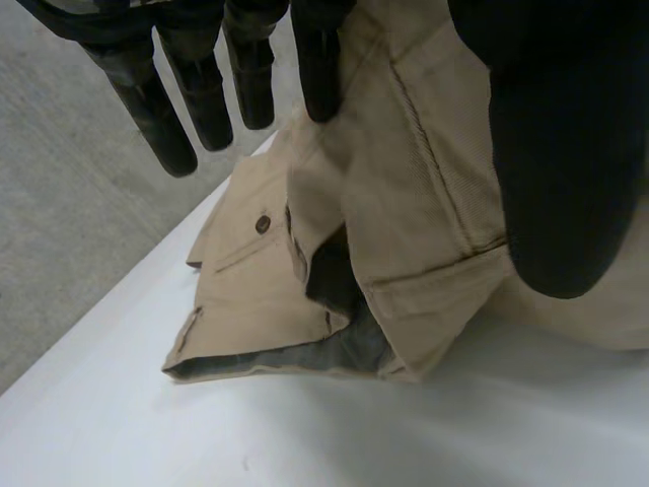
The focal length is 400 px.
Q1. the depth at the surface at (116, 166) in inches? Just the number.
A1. 24.9

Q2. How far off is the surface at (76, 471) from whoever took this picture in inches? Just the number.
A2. 13.7

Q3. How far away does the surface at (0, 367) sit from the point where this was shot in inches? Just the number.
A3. 21.7

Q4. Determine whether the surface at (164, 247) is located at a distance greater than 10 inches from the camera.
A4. Yes.

